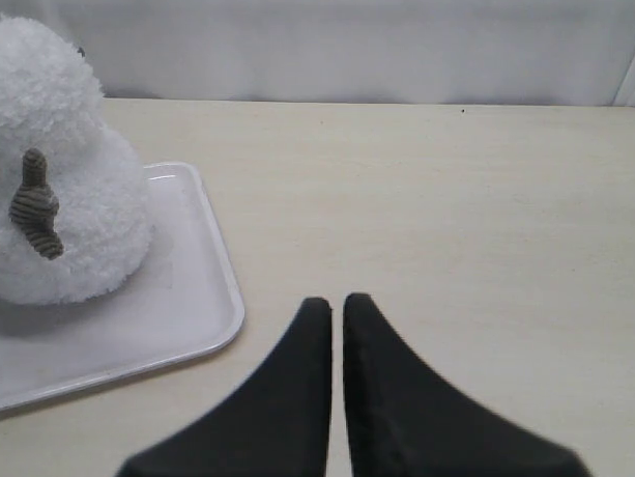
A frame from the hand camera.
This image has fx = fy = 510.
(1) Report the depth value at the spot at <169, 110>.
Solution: ~66.0 centimetres.
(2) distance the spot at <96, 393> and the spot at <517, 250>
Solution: ~33.6 centimetres.
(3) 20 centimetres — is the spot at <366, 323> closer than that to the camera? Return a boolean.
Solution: True
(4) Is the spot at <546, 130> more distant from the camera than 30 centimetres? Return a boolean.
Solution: True
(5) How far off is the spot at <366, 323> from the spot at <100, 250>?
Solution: ~29.8 centimetres.
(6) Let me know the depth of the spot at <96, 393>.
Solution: ~32.3 centimetres.
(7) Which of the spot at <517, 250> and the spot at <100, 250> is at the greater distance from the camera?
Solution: The spot at <517, 250>.
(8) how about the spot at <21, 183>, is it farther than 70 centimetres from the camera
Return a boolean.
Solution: False
